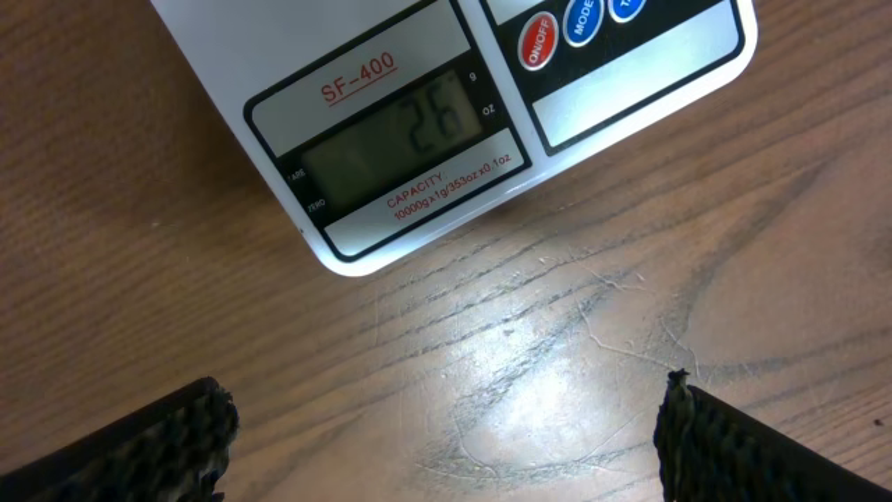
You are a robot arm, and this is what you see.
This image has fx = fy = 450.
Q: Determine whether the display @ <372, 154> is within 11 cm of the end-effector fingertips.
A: yes
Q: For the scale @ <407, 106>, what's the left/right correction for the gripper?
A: left 1.1 cm
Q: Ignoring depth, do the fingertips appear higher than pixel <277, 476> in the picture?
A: yes
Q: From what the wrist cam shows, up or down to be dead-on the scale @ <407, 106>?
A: up
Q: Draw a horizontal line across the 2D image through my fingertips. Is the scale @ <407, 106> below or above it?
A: above
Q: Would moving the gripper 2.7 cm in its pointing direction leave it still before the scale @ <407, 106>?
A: yes
